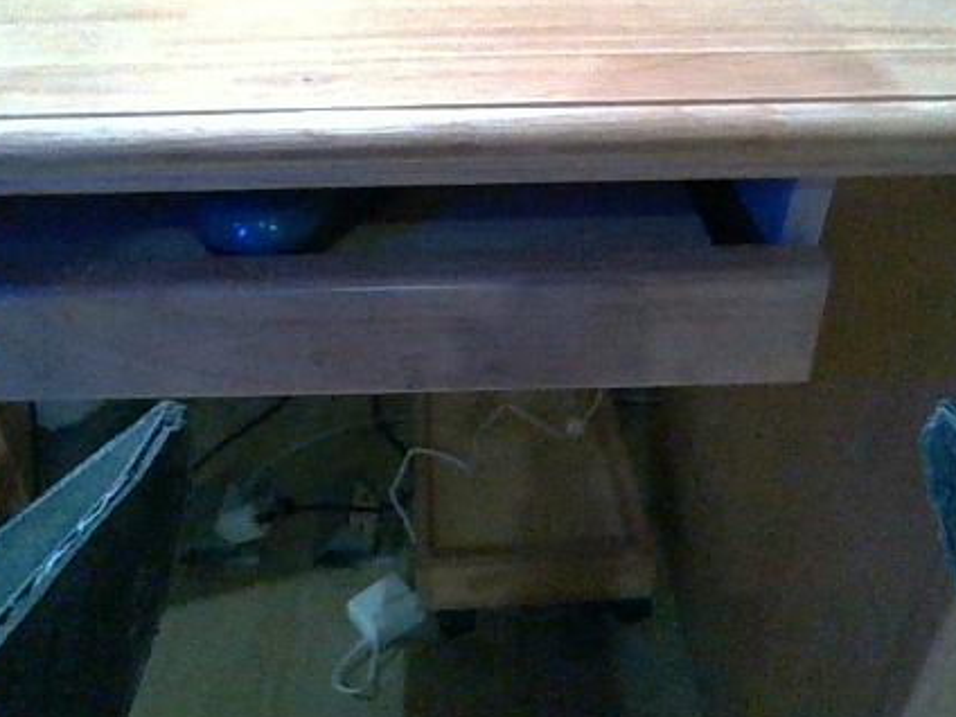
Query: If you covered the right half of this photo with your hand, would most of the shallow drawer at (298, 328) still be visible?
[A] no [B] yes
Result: B
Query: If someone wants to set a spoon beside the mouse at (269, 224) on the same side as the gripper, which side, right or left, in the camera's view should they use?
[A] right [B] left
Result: A
